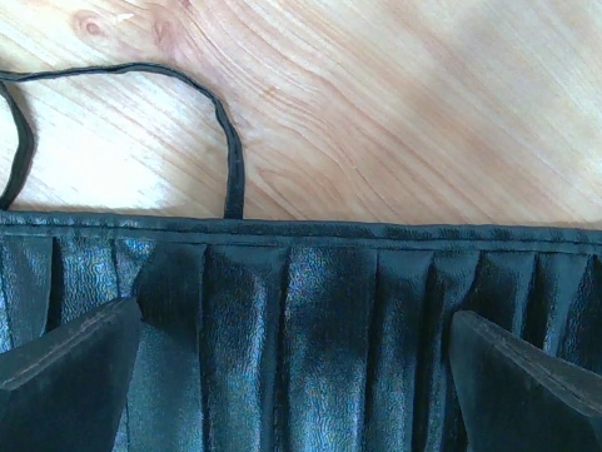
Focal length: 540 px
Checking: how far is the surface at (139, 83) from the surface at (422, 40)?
Approximately 7.2 centimetres.

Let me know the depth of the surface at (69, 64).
The camera is 14.0 centimetres from the surface at (69, 64).

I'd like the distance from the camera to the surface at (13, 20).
The camera is 13.8 centimetres from the surface at (13, 20).

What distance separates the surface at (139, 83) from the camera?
The camera is 14.0 centimetres from the surface at (139, 83).

